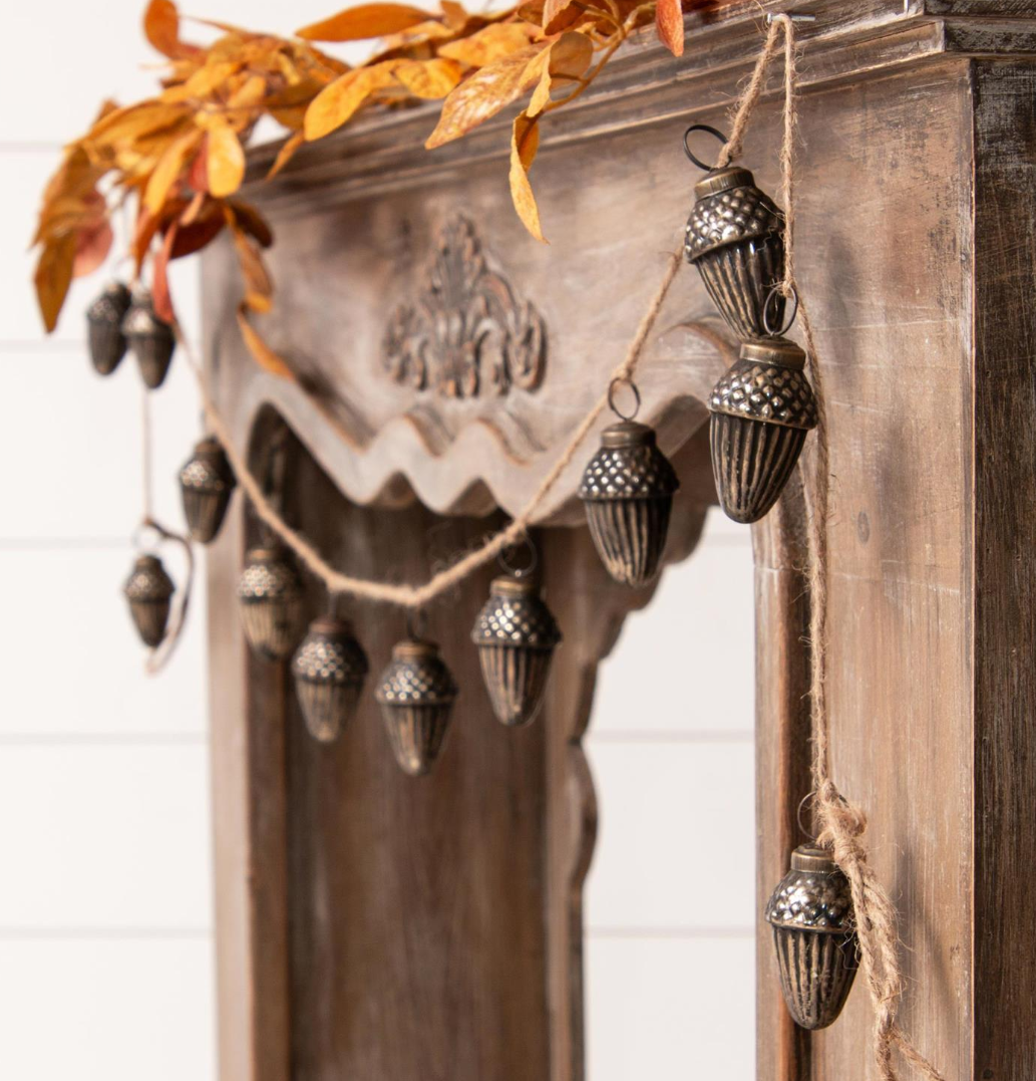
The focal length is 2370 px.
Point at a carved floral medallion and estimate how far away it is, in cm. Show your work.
Pixel: (464, 327)
Edge pixels: (441, 230), (484, 394)
Apparent span = √((484 − 441)² + (394 − 230)²) = 170 px
True span ≈ 9.3 cm
Depth = focal length × true span / apparent span = 2370 × 9.3 / 170 = 129.7 cm
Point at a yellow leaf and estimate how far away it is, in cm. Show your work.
Pixel: (522, 169)
Edge pixels: (522, 112), (537, 239)
Apparent span = √((537 − 522)² + (239 − 112)²) = 128 px
True span ≈ 5.5 cm
Depth = focal length × true span / apparent span = 2370 × 5.5 / 128 = 101.8 cm
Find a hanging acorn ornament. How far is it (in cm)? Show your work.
Pixel: (736, 243)
Edge pixels: (705, 124), (757, 336)
Apparent span = √((757 − 705)² + (336 − 124)²) = 218 px
True span ≈ 9.0 cm
Depth = focal length × true span / apparent span = 2370 × 9.0 / 218 = 97.8 cm
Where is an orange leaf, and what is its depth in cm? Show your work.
Pixel: (486, 93)
Edge pixels: (424, 144), (547, 44)
Apparent span = √((547 − 424)² + (144 − 44)²) = 159 px
True span ≈ 7.0 cm
Depth = focal length × true span / apparent span = 2370 × 7.0 / 159 = 104.3 cm
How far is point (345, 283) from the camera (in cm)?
142.4
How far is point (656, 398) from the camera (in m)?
1.127
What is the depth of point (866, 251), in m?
0.989
